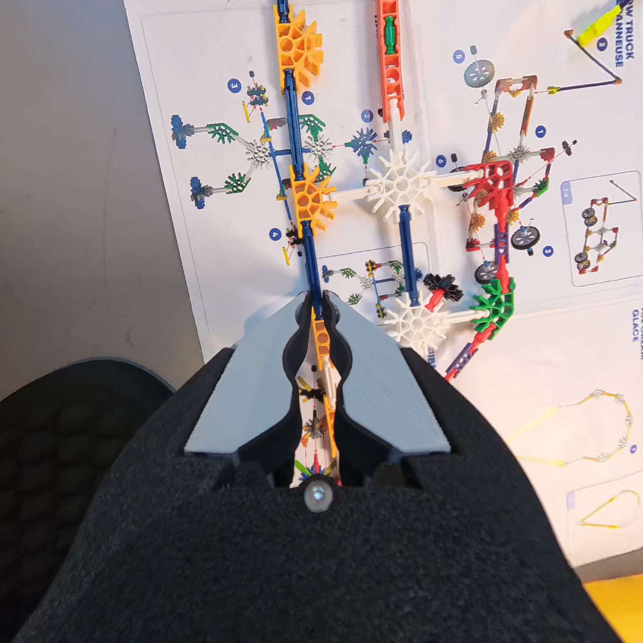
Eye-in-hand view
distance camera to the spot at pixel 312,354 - 16.1 centimeters
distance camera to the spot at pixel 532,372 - 17.6 centimeters
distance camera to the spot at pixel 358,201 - 15.4 centimeters
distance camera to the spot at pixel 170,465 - 6.0 centimeters
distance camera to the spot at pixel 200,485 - 5.7 centimeters
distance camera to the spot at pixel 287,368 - 9.0 centimeters
